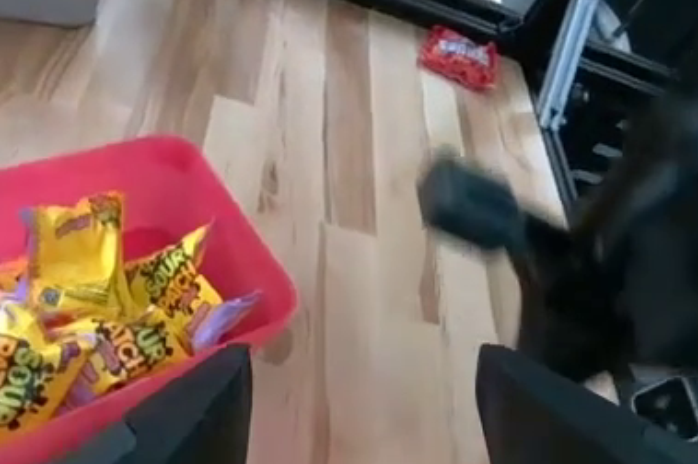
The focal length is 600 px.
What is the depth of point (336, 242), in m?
0.414
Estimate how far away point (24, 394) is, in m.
0.252
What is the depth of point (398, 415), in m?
0.355
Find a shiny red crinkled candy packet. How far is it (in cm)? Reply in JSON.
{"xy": [453, 56], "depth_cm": 59.3}
